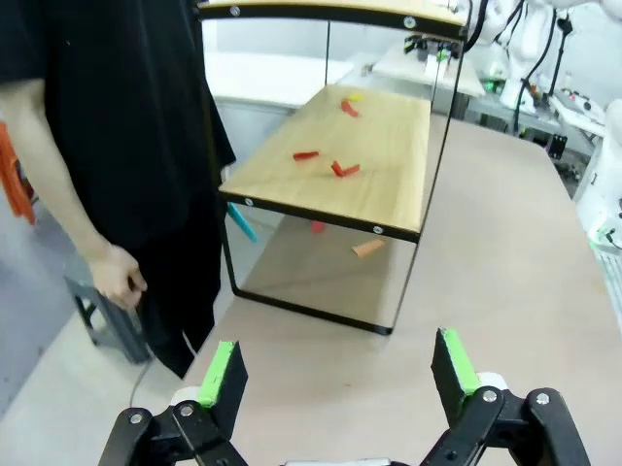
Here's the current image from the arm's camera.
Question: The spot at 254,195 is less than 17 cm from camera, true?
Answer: nope

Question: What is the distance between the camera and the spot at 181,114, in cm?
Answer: Looks like 52.2 cm.

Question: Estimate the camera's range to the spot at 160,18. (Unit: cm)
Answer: Roughly 41.2 cm.

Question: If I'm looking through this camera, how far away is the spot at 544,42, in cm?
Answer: 130.2 cm from the camera.

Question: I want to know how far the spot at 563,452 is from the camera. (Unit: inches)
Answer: Approximately 2.5 in.

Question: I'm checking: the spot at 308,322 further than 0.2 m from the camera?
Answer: yep

